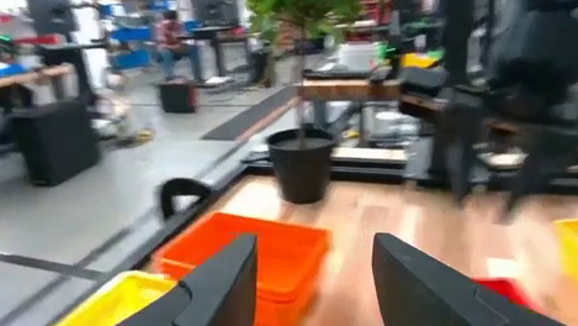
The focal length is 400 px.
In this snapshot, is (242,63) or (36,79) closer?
(36,79)

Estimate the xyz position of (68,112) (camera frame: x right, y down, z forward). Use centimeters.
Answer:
(-175.4, -39.5, 316.2)

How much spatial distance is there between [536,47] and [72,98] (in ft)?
12.163

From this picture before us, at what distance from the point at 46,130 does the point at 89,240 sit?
119.0 centimetres

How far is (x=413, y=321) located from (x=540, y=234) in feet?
1.786

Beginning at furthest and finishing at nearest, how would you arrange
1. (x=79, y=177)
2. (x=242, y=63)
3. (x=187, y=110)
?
(x=242, y=63)
(x=187, y=110)
(x=79, y=177)

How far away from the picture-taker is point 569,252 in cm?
43.3

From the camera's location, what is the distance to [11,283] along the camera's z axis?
189.9 centimetres

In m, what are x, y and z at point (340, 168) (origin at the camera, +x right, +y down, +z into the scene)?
(0.097, 0.011, 0.754)

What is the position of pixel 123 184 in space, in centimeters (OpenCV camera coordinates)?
(-125.7, 16.6, 301.5)

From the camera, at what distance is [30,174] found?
306.1 centimetres

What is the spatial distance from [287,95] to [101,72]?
2232mm

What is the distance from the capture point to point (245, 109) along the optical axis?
4.834 meters

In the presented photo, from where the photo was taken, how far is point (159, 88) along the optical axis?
477.5cm

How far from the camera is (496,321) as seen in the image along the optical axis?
60 millimetres

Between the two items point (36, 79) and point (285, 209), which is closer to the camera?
point (285, 209)

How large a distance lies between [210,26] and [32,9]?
6.900 feet

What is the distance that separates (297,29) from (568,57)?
1.155ft

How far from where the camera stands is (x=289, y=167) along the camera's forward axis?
62.6cm

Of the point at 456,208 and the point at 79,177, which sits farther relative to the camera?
the point at 79,177

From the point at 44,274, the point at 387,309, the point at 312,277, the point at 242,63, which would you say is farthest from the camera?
the point at 242,63

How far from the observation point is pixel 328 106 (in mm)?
1980

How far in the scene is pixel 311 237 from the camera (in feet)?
1.415
